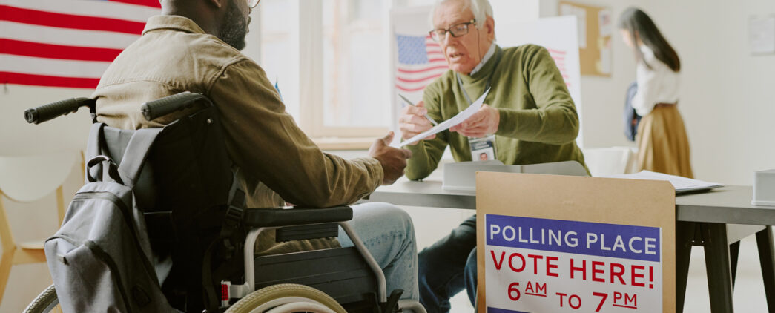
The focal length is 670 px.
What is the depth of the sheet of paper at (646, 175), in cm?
150.8
